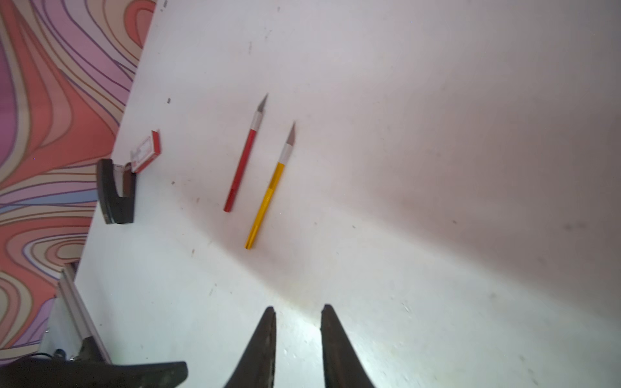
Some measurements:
The small red-and-white box at pixel <145, 152> is positioned to the gripper's left.
The TCP must translate sideways to align with the stapler at pixel <114, 191>, by 0.30 m to the left.
The small red-and-white box at pixel <145, 152> lies ahead of the gripper tips, along the gripper axis, by 0.28 m.
The along-axis distance from the fingertips to the stapler at pixel <114, 191> works out to 0.25 m.
